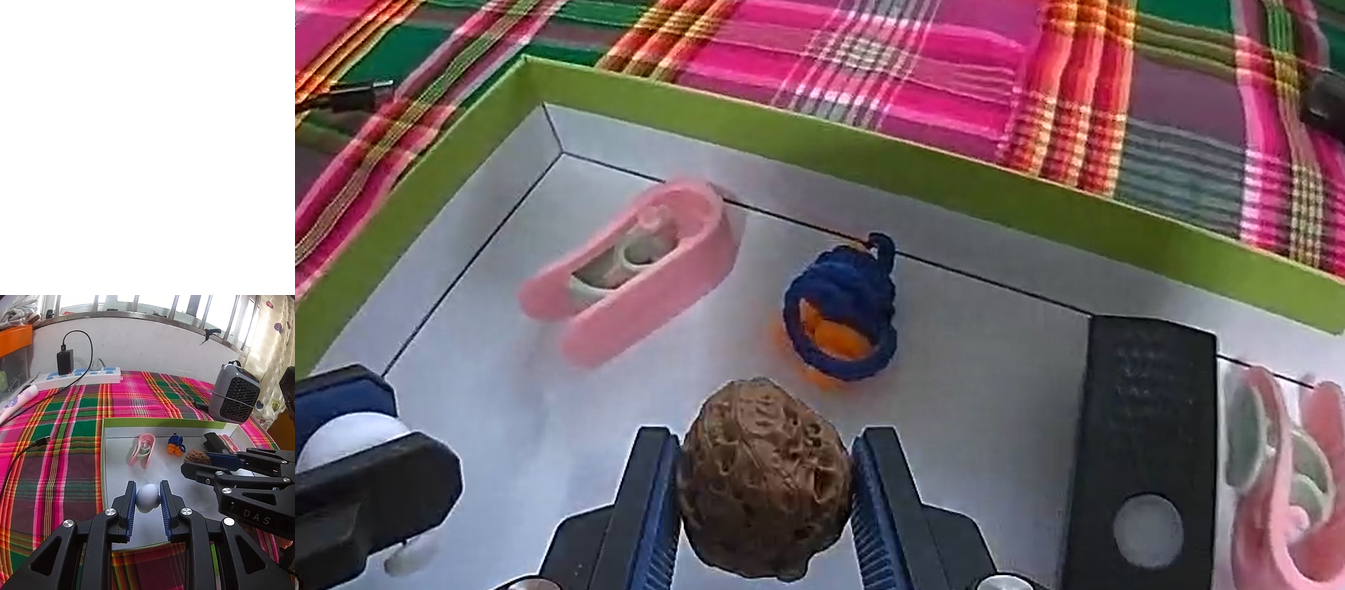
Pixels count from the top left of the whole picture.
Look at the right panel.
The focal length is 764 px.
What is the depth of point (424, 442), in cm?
11.6
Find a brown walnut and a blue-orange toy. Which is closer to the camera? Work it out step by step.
Brown walnut: pixel (764, 495), depth ≈ 10.4 cm
Blue-orange toy: pixel (842, 299), depth ≈ 15.0 cm
Compare the depths: 10.4 < 15.0
Answer: brown walnut
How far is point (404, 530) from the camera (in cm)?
11.4
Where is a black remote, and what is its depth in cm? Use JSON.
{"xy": [1141, 470], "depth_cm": 11.3}
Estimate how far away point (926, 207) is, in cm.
15.8
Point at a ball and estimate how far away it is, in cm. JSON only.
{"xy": [346, 436], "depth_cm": 11.7}
